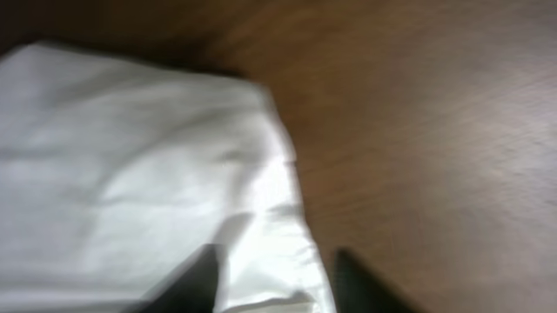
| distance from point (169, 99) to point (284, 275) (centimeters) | 13 |
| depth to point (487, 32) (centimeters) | 11 |
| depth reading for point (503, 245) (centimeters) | 16 |
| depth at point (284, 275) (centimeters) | 19 |
